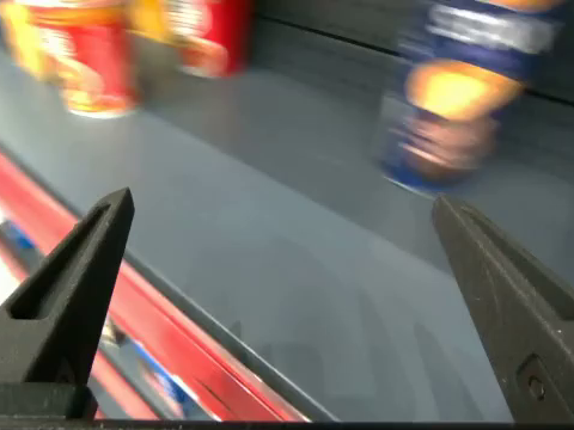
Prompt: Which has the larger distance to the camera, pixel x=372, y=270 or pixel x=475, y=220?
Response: Pixel x=372, y=270.

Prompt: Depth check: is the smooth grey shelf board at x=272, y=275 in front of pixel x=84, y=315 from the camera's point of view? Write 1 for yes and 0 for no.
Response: 0

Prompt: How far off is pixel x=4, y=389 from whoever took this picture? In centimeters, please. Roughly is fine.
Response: ~6 cm.

